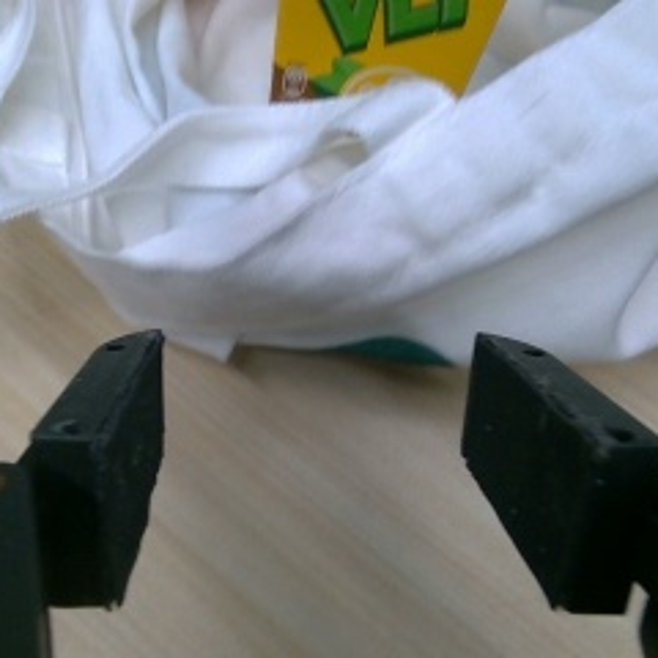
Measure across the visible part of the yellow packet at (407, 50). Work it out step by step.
Actual size ≈ 6.4 cm
Edge pixels: (275, 50), (481, 50)
Size in the image = 481 - 275 = 206 px
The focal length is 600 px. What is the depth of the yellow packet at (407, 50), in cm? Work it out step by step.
Distance from the camera = focal length * actual size / size in the image = 600 * 6.4 / 206 = 18.6 cm
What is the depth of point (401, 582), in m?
0.157
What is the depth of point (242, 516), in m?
0.163
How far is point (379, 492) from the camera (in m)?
0.167
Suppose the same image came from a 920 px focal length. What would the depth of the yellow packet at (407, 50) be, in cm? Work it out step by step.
Distance from the camera = focal length * actual size / size in the image = 920 * 6.4 / 206 = 28.6 cm
